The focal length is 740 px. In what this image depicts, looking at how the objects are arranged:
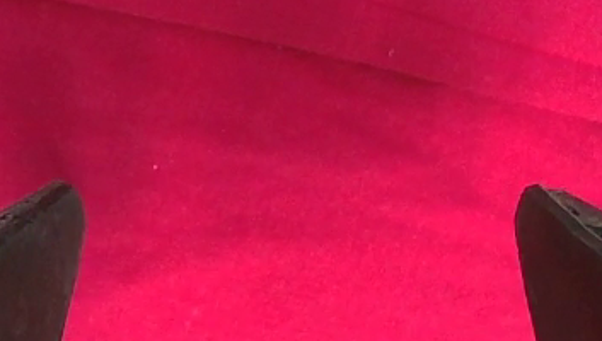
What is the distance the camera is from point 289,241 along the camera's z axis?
0.592ft

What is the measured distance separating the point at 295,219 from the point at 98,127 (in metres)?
0.05

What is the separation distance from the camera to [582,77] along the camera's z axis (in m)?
0.18

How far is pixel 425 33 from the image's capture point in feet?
0.53

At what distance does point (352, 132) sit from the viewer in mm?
170

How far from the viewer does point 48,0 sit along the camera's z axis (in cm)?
13.9

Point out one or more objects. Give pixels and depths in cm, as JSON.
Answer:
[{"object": "red cloth", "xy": [283, 92], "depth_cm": 16.1}]

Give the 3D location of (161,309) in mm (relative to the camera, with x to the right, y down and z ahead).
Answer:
(-33, 33, 181)

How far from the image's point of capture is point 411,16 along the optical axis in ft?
0.52

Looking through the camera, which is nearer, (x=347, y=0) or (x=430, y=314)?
(x=347, y=0)

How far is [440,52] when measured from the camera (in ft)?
0.54

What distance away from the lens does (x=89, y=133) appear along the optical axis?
154 mm

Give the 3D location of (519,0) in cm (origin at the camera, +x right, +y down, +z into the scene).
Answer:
(5.0, -3.9, 16.4)

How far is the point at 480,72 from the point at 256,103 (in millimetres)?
53

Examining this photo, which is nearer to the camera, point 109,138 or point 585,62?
point 109,138

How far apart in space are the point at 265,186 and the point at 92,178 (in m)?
0.04

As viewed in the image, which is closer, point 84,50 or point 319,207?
point 84,50

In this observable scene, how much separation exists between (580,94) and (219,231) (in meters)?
0.10
